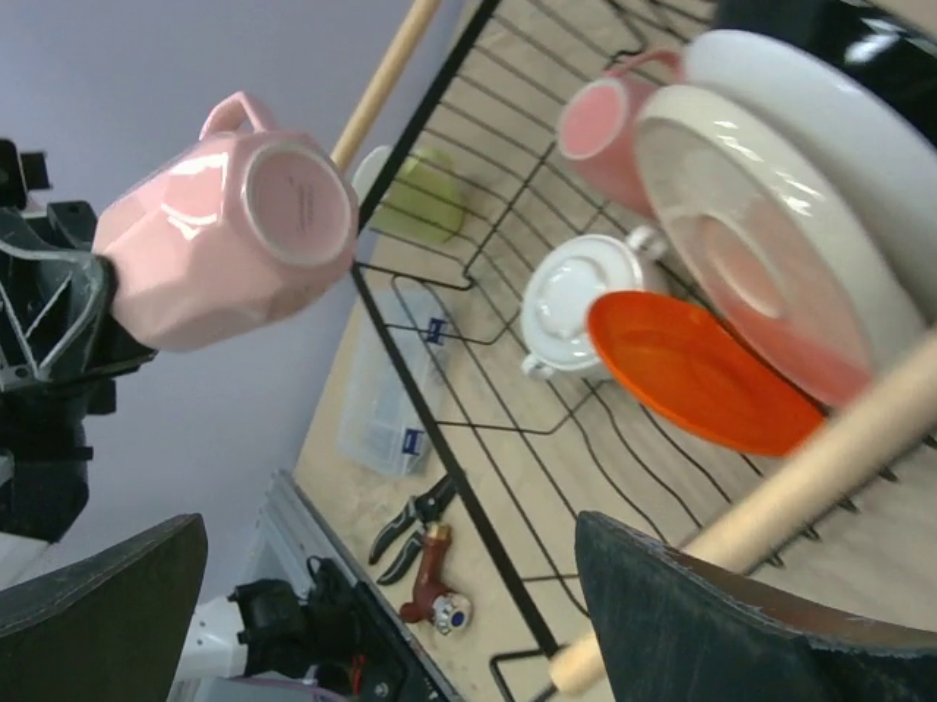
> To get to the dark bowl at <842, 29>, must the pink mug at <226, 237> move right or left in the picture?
right
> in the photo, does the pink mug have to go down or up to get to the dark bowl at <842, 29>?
up
